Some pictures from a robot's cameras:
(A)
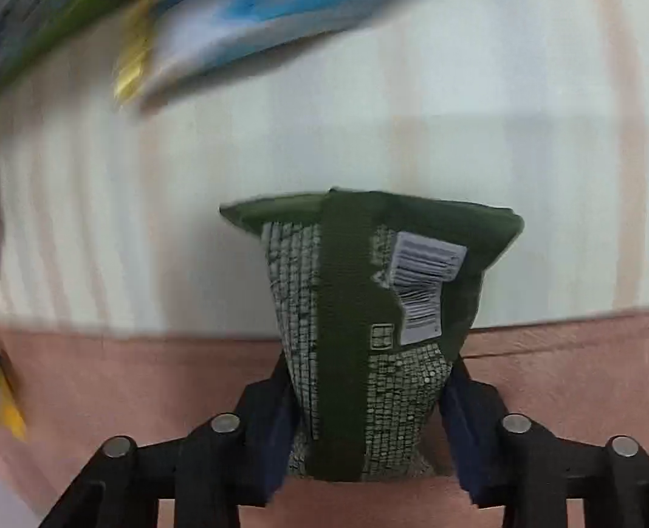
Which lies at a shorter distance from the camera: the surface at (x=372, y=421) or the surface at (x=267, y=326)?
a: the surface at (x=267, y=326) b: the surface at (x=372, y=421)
b: the surface at (x=372, y=421)
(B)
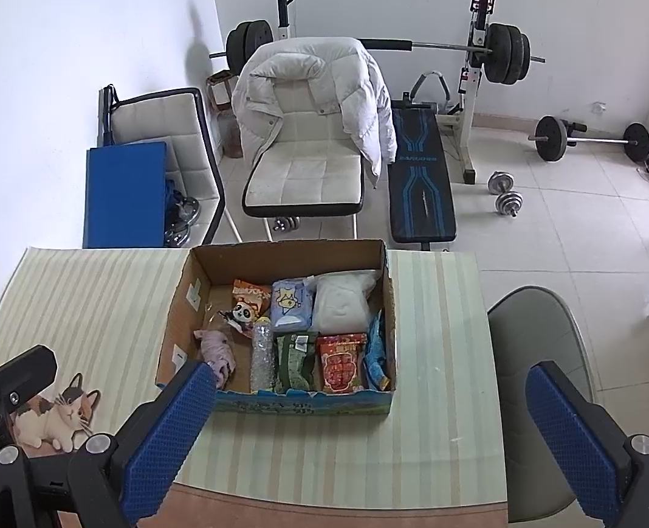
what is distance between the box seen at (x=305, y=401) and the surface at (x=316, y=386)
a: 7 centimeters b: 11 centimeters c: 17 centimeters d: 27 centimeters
a: 7 centimeters
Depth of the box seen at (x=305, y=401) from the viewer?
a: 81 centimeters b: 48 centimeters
b: 48 centimeters
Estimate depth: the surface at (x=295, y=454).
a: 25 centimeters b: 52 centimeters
b: 52 centimeters
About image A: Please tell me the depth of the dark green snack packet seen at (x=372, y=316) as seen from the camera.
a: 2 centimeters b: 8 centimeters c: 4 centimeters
b: 8 centimeters
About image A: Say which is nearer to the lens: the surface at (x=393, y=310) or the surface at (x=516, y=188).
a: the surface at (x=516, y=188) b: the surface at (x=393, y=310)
b: the surface at (x=393, y=310)
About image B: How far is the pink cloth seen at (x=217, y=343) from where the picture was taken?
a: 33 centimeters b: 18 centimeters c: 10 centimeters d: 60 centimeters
d: 60 centimeters
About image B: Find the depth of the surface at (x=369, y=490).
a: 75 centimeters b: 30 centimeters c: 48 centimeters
c: 48 centimeters
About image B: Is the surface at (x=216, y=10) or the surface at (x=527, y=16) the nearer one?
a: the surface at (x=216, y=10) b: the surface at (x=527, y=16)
b: the surface at (x=527, y=16)
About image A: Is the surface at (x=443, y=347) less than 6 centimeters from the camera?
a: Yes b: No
b: No
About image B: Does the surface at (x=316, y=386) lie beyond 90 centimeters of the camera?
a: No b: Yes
a: No
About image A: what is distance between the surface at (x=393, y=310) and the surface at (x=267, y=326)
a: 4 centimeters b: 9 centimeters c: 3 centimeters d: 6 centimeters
d: 6 centimeters
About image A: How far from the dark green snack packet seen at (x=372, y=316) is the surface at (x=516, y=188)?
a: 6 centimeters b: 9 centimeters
a: 6 centimeters
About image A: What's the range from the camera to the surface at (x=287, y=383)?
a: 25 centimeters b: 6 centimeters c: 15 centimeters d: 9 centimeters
d: 9 centimeters
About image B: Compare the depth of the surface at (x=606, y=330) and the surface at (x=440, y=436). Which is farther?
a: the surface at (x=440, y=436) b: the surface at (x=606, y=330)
b: the surface at (x=606, y=330)
